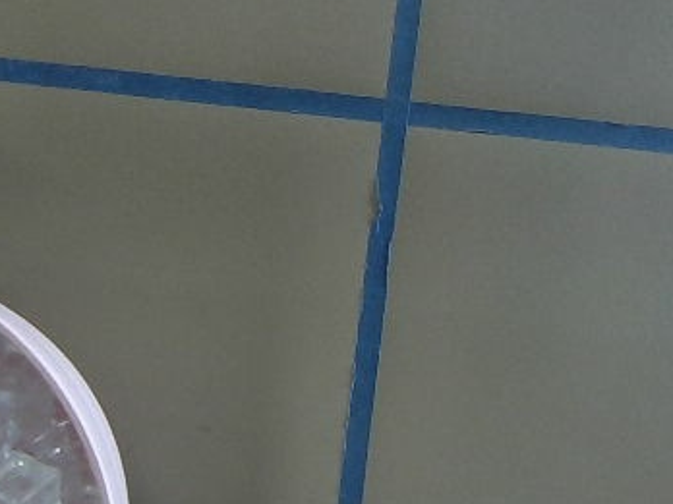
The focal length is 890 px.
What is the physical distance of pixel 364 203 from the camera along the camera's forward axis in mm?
368

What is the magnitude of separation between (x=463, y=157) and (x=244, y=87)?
0.095m

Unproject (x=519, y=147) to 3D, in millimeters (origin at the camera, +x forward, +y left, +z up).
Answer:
(364, -75, 43)

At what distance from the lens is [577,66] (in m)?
0.362

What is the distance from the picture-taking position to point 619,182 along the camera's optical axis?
1.186ft

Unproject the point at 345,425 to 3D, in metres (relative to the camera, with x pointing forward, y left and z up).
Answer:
(0.369, -0.004, -0.071)

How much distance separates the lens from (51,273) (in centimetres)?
37.7

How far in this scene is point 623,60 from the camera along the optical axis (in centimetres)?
36.1

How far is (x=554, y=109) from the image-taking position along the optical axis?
1.190 ft

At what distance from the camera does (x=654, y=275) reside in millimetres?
361

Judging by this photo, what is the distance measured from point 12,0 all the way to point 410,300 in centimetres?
20.9

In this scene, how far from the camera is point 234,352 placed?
14.63 inches

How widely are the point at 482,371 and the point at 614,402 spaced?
0.054 metres

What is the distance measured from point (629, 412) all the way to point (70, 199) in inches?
9.69

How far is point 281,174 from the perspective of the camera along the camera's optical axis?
1.213ft

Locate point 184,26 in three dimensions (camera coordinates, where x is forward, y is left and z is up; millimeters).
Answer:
(371, 63, 94)

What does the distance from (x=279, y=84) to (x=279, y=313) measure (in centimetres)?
9.5

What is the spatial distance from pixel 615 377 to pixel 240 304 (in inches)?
6.15
